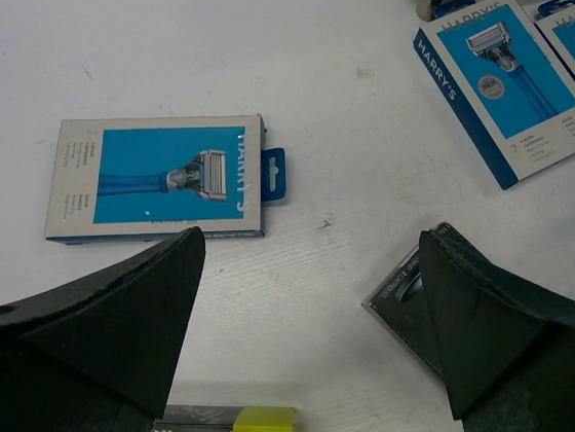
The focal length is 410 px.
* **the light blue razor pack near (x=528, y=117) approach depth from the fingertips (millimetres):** 225
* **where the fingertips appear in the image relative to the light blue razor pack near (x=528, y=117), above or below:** below
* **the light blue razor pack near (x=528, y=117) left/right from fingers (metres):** right by 0.199
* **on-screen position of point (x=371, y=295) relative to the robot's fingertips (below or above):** below
